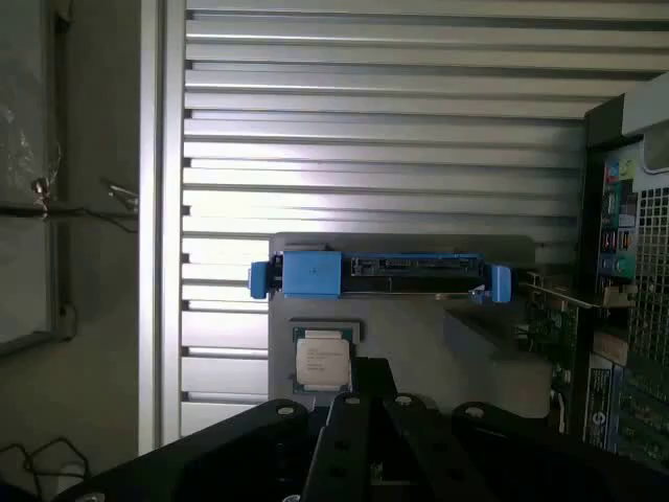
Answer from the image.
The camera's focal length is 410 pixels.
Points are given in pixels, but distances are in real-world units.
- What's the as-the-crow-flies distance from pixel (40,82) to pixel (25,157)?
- ~20.4 centimetres
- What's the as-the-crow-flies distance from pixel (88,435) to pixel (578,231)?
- ~139.4 centimetres
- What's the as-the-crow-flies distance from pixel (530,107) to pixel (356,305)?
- ~21.6 centimetres
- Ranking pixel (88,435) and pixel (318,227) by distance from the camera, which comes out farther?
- pixel (88,435)
